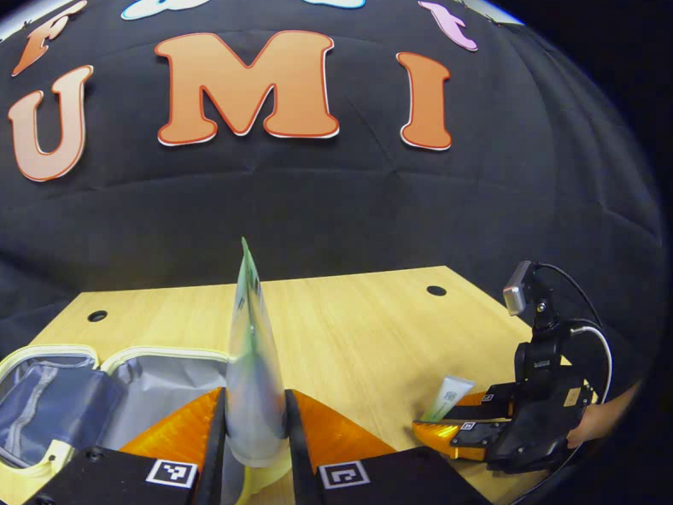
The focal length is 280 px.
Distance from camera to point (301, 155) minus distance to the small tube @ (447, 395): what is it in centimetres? 26.0
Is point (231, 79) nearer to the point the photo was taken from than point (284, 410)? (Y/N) N
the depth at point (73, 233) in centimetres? 42.4
